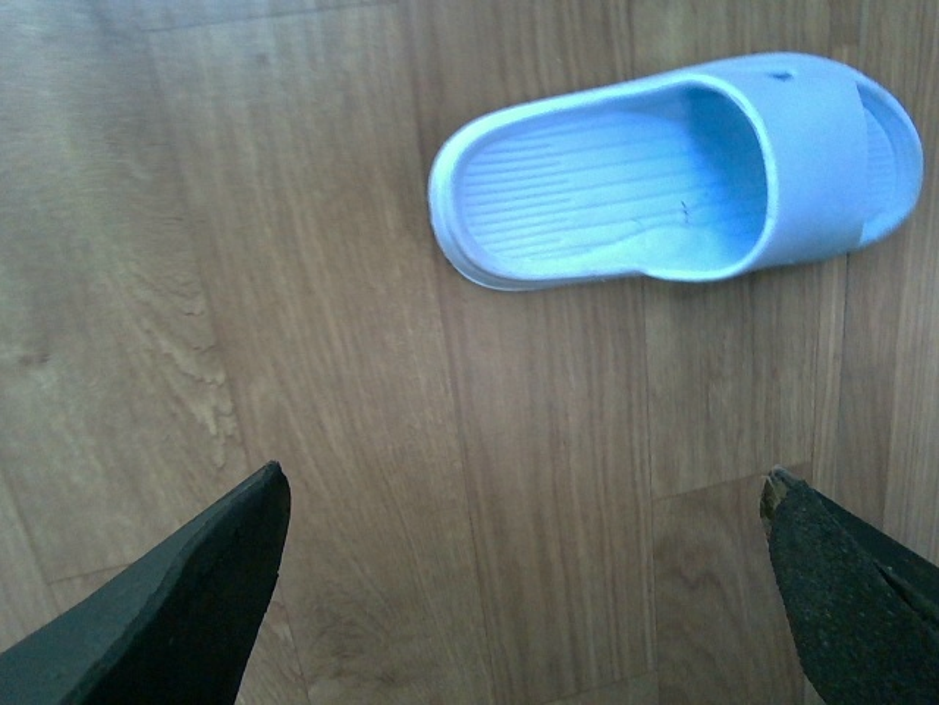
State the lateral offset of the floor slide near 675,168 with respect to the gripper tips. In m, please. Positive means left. -0.090
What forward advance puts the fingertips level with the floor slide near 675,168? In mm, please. 210
